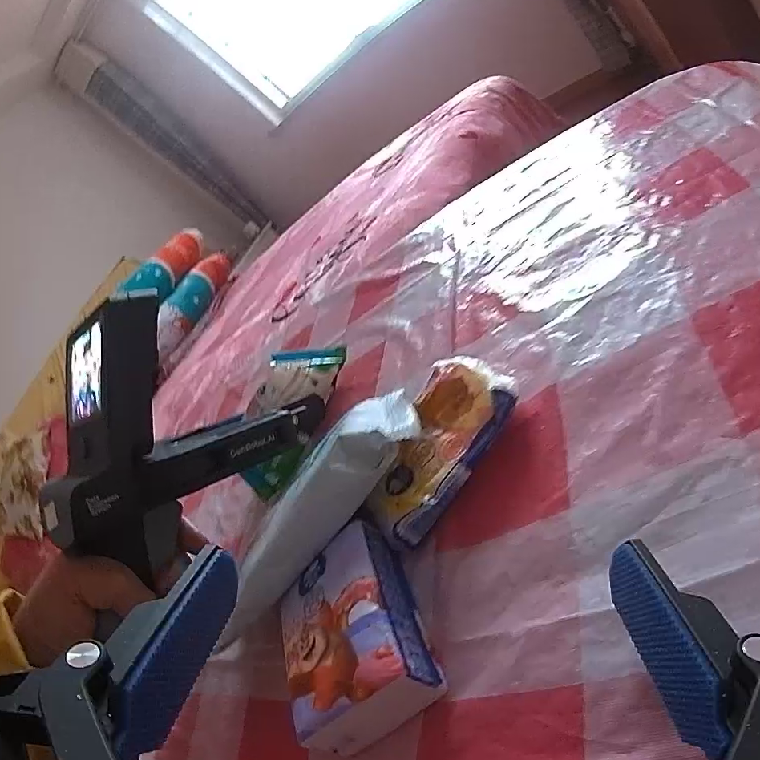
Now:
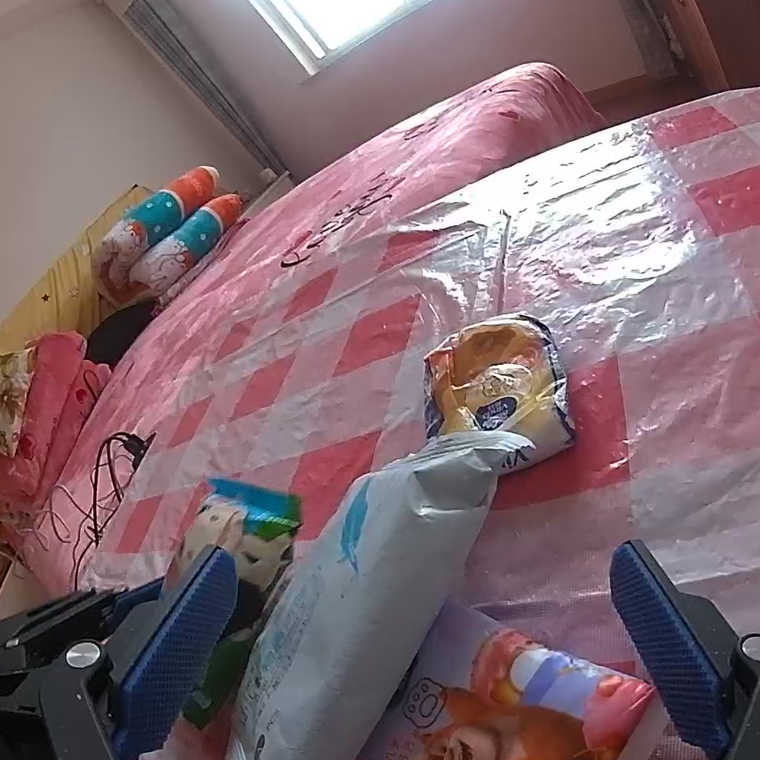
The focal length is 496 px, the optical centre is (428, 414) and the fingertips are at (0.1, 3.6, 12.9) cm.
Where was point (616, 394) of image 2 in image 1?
[557, 422]
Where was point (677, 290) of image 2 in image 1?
[611, 305]
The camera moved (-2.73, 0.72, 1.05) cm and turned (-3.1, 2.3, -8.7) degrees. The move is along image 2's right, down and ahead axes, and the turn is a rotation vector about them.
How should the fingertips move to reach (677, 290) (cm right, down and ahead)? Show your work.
In image 1: (611, 305)
Lens distortion: too large to triangulate
Depth by eye ≈ 17.9 cm
Right of the camera ≈ 10.1 cm
Down from the camera ≈ -5.0 cm
Offset = (right, down, depth) − fingertips = (10.1, -5.0, 17.9) − (0.1, 3.6, 12.9) = (10.0, -8.6, 5.0) cm
Is that point where the fingertips would close? no
